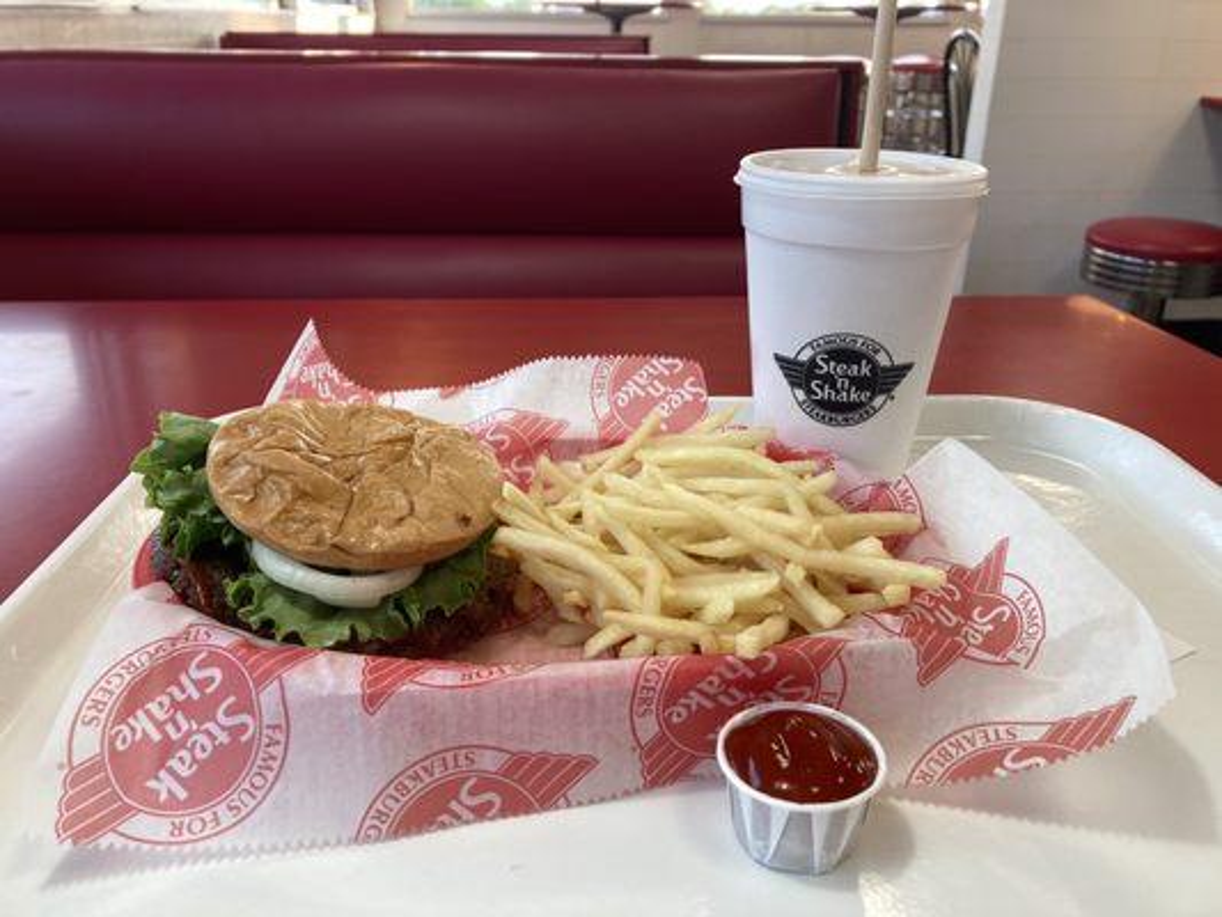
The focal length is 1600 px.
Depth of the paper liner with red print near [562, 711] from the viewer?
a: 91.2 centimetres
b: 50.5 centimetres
b
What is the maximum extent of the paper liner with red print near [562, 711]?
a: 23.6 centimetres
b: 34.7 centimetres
b
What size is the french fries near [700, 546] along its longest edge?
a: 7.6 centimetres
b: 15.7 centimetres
b
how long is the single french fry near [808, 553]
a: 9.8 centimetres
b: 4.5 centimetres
a
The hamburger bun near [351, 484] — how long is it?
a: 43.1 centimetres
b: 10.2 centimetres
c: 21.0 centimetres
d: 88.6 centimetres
b
